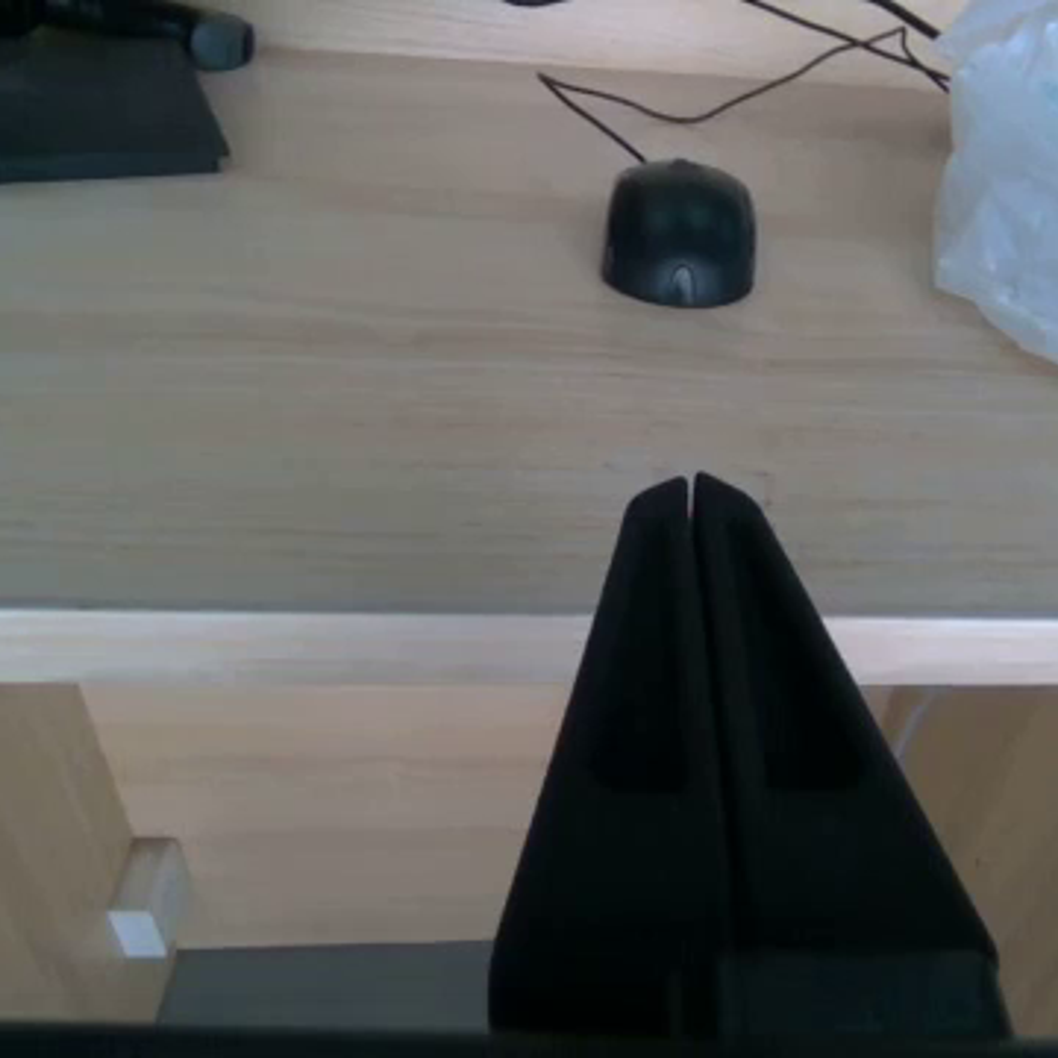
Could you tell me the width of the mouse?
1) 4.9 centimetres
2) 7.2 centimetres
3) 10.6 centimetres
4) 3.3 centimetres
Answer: 1
